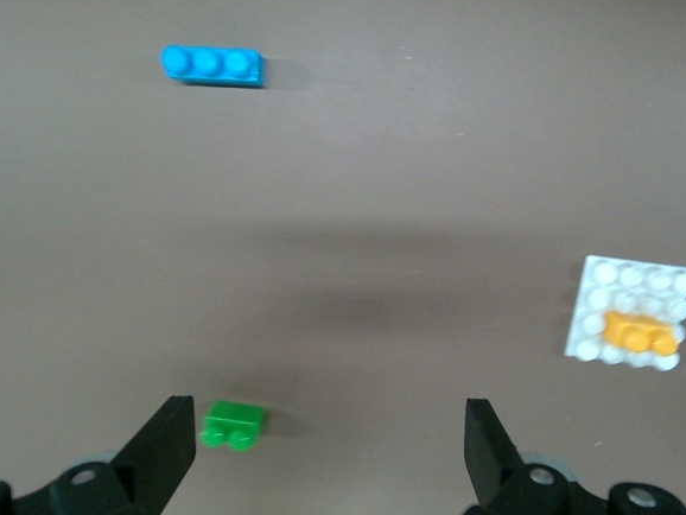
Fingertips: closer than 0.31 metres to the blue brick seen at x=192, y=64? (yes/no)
no
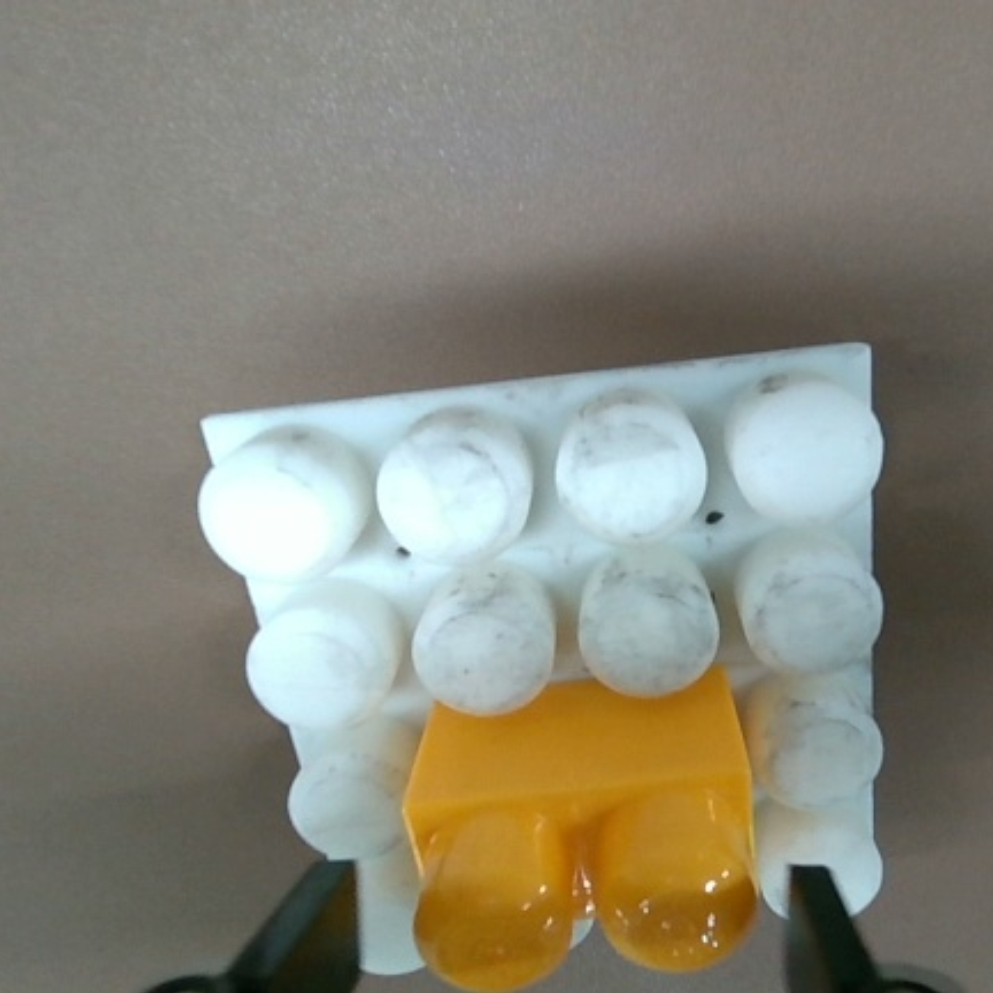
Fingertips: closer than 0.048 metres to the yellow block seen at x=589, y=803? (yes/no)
yes
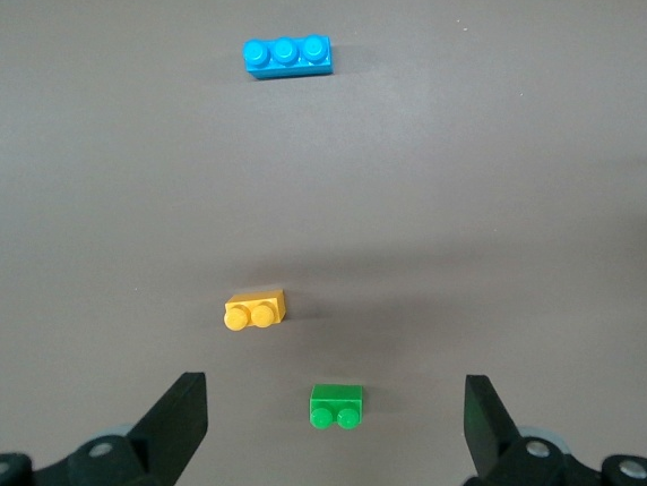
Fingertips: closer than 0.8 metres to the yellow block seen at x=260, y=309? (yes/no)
yes
